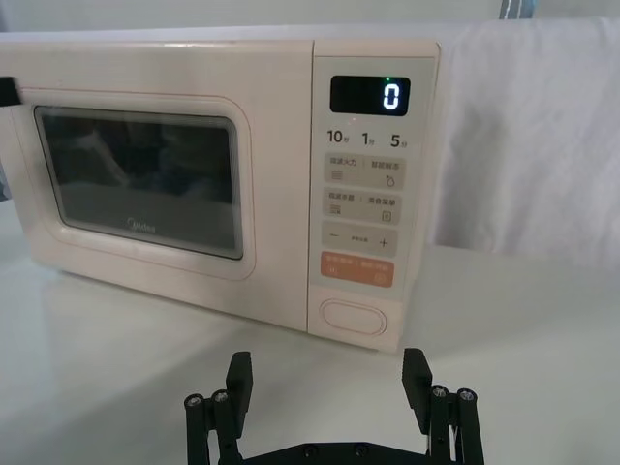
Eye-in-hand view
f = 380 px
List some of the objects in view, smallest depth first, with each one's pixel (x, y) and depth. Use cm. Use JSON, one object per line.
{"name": "white microwave oven", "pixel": [283, 181], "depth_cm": 30.0}
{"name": "white cloth", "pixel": [531, 151], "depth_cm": 55.4}

